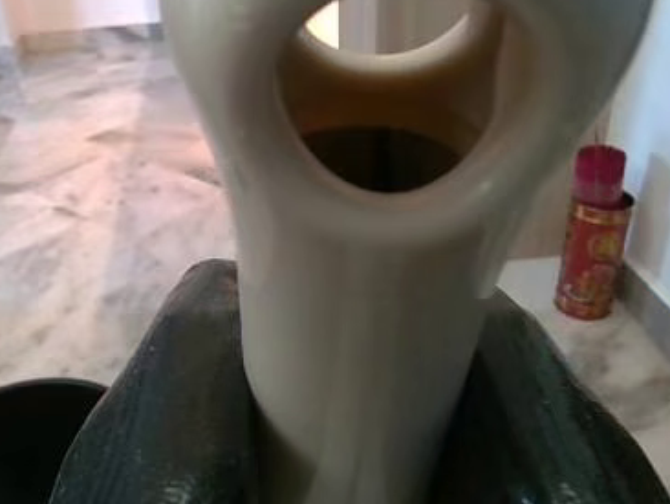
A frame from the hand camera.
1. what is distance of the red canister at pixel [594, 230] to the camera
A: 8.5 feet
B: 4.1 feet
B: 4.1 feet
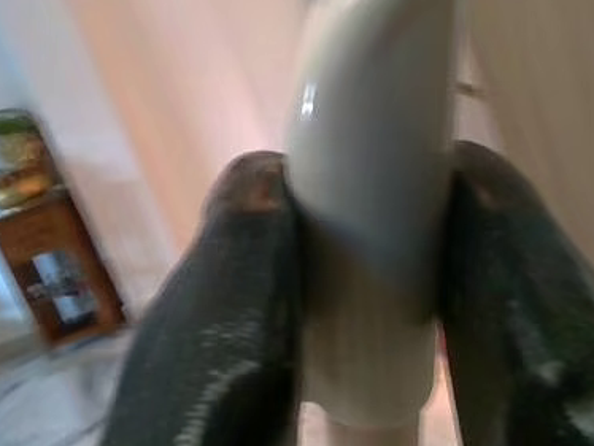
2. what is distance of the surface at [329, 413] to the camera
A: 0.2 feet
B: 0.3 feet
B: 0.3 feet
